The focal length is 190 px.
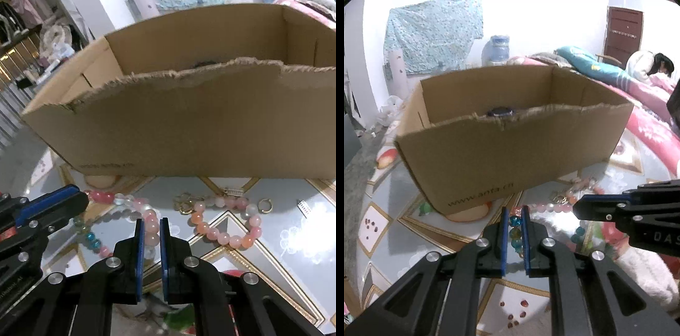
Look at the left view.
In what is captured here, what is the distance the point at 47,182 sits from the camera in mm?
242

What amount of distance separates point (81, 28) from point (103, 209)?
2.07 metres

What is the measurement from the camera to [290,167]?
12.8cm

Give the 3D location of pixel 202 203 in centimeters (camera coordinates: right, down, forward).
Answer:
(2.9, 2.9, 15.6)

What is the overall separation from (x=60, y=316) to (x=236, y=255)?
0.393 feet

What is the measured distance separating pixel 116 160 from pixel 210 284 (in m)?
0.13

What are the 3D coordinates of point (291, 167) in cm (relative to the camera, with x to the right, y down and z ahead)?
(9.8, -0.2, 12.8)

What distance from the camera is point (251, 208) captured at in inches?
5.46

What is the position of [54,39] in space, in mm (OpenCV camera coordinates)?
(-1108, -1333, 1360)

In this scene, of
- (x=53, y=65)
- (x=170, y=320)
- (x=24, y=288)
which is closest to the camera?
(x=24, y=288)

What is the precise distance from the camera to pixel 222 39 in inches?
7.91

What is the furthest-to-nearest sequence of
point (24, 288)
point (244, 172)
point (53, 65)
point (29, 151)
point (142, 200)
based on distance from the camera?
point (29, 151) → point (53, 65) → point (142, 200) → point (244, 172) → point (24, 288)

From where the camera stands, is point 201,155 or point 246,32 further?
point 246,32

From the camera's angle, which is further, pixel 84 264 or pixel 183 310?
pixel 84 264

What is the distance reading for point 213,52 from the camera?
0.22 metres

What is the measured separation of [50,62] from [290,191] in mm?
1927

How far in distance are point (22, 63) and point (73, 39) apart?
3.006ft

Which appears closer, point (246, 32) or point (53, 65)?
point (246, 32)

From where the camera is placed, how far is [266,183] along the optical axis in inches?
5.83

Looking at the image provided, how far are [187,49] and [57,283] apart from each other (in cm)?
27.9

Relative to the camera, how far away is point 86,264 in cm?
15.3

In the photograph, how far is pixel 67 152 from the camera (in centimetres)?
16.8

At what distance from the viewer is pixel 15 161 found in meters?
1.43
